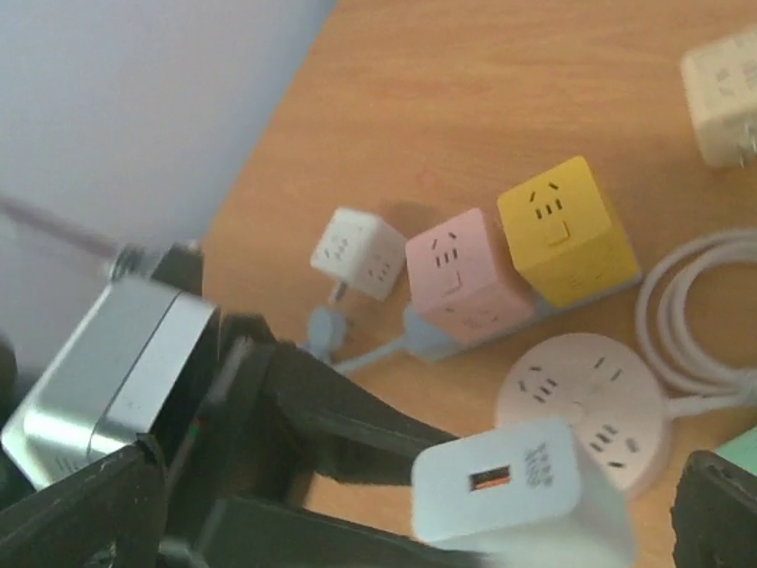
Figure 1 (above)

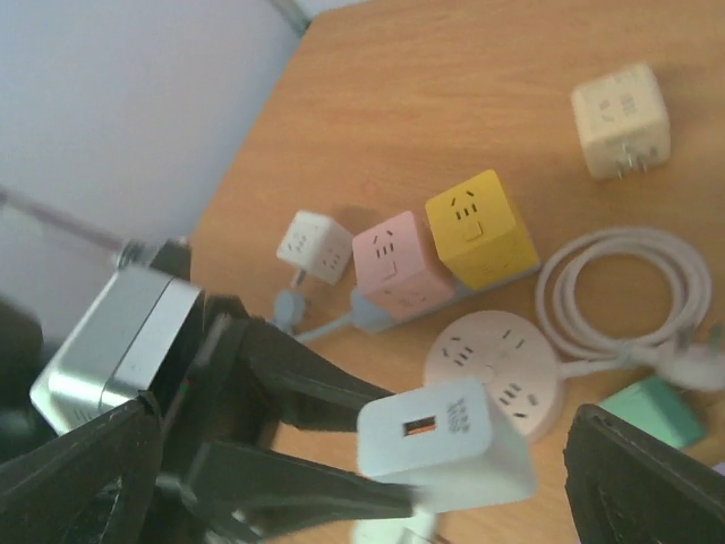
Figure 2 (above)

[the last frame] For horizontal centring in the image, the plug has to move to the left.
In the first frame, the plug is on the right.
